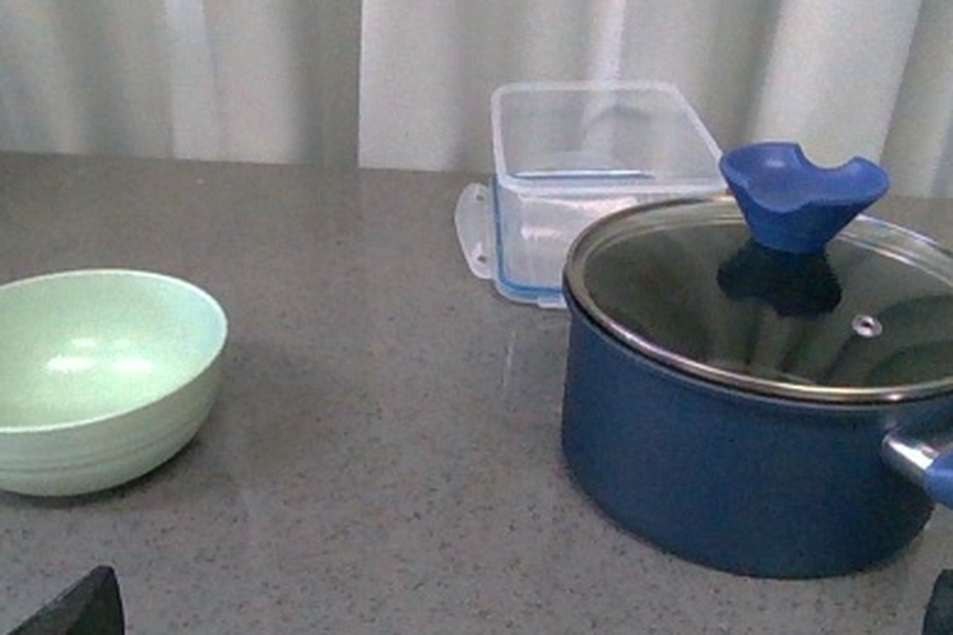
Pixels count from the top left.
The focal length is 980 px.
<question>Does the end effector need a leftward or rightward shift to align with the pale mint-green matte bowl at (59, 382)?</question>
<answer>Left.</answer>
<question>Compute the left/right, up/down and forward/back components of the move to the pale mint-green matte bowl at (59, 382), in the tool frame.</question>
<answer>Left by 7.3 in; down by 6.5 in; forward by 12.8 in.</answer>
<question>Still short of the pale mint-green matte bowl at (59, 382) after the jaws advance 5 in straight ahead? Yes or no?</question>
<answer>Yes.</answer>
